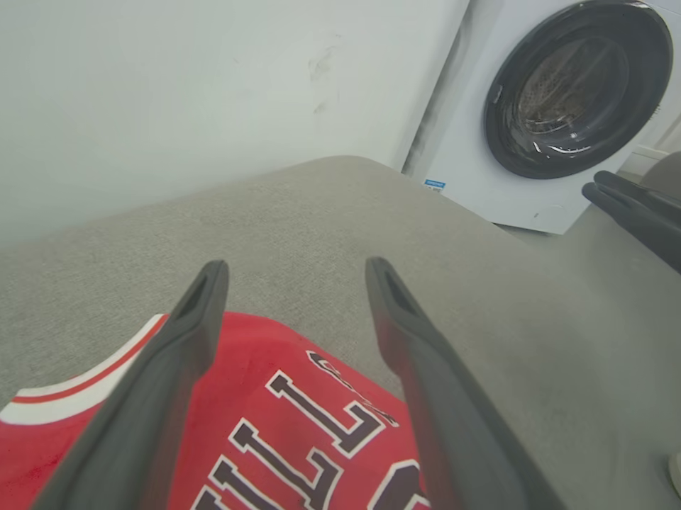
[INFO] point (303, 409) vs the front-loading washing machine at (568, 92) farther: The front-loading washing machine at (568, 92).
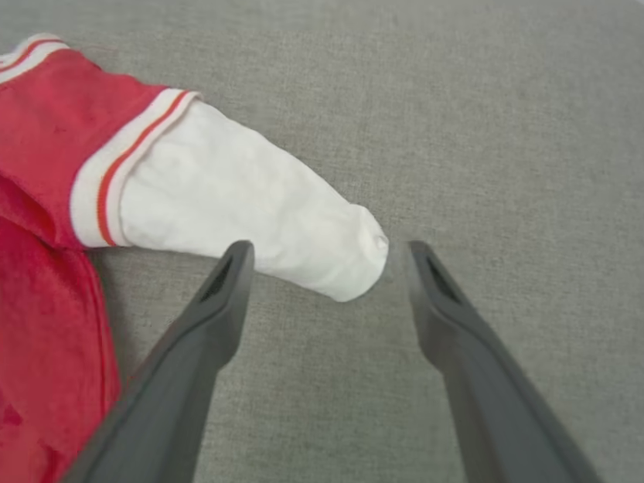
[INFO] point (445, 123) vs point (6, 211) farther: Point (445, 123).
